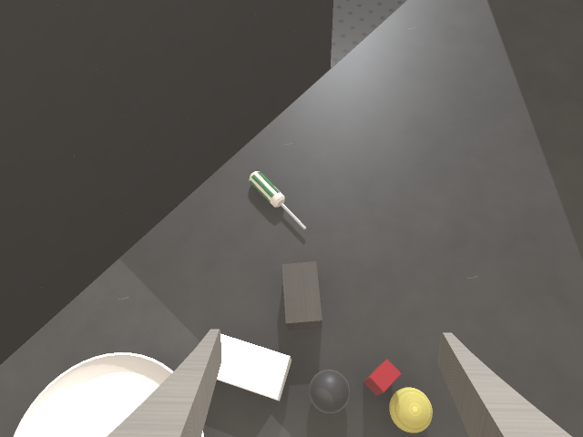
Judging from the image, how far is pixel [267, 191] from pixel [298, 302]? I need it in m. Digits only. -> 0.148
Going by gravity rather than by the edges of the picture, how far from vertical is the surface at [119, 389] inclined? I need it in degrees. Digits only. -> 90
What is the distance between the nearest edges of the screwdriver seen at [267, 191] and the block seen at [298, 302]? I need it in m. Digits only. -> 0.050
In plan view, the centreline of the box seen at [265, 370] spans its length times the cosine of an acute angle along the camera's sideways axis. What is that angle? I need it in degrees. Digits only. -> 17
